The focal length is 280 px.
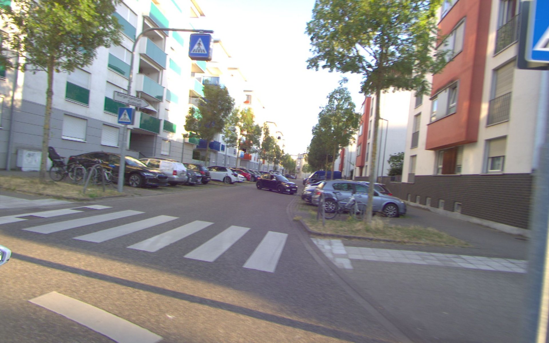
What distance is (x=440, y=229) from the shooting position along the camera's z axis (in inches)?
370

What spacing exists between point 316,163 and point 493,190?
46.8 meters

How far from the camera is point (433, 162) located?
16204 millimetres

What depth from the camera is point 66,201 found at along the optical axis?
790cm

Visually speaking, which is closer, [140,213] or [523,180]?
[140,213]

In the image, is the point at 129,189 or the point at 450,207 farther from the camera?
the point at 450,207

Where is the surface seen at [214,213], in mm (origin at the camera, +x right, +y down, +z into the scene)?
(-2054, 1081, 9384)

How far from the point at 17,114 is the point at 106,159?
15.2 ft

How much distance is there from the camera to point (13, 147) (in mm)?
13347

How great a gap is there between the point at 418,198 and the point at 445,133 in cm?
545

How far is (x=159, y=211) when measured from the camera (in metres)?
8.38

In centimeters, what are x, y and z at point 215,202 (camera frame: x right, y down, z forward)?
(-265, 96, 1233)

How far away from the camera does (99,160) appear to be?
40.0 ft

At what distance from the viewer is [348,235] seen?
23.9 feet

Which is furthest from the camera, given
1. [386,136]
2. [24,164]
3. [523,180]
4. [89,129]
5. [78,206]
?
[386,136]

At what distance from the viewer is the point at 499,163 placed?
36.7ft

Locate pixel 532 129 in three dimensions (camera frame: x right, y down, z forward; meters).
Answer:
(8.29, -1.55, 9.10)

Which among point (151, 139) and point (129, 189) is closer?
point (129, 189)

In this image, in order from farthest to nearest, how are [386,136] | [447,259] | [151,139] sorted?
[386,136]
[151,139]
[447,259]

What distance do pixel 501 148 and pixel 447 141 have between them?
301 cm

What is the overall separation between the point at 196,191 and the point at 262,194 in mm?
5432

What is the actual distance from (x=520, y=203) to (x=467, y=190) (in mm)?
3277

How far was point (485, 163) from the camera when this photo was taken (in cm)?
1152
